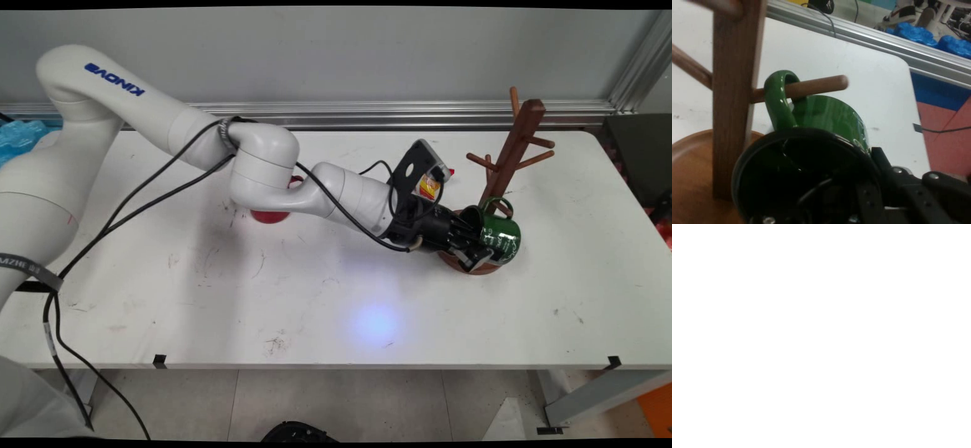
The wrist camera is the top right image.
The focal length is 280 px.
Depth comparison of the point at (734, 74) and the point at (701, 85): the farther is the point at (701, 85).
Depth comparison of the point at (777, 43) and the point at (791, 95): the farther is the point at (777, 43).
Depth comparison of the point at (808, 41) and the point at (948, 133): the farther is the point at (948, 133).
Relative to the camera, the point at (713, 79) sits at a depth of 16 cm.
